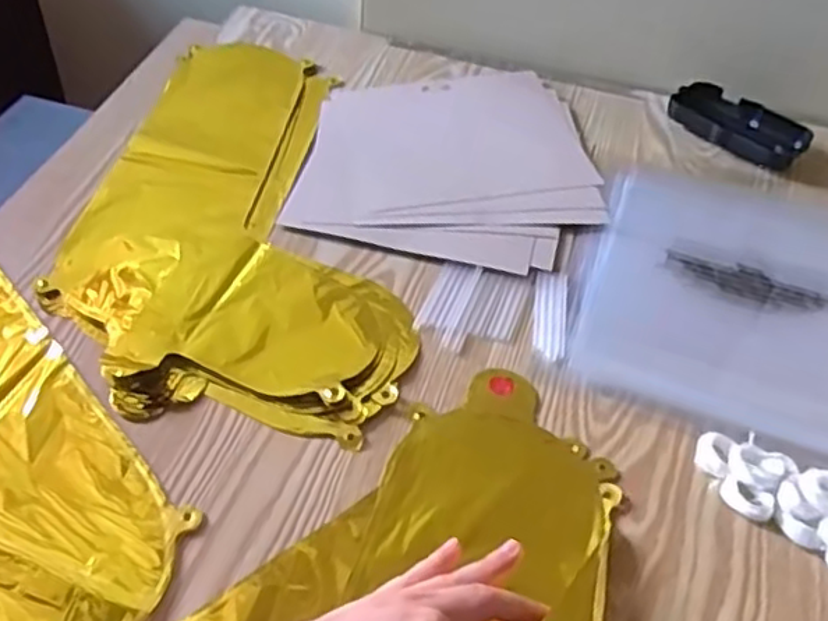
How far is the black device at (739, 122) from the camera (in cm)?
67.4
